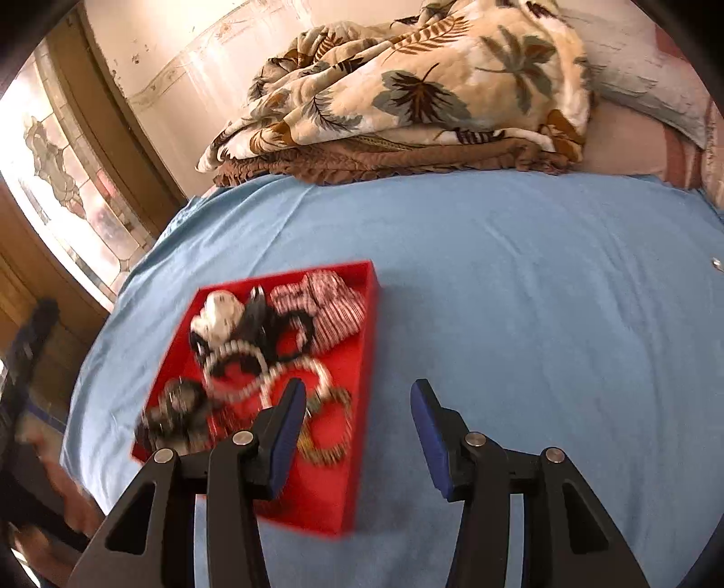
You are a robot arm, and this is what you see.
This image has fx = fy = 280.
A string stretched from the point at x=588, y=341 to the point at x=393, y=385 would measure 17.9 centimetres.
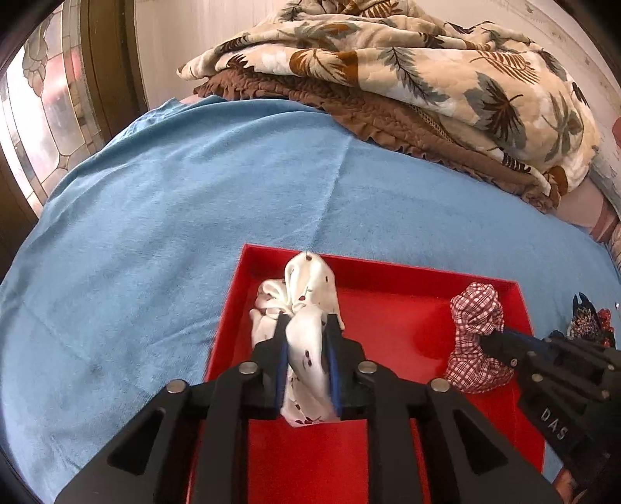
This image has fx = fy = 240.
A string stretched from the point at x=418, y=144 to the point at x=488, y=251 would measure 22.0 centimetres.
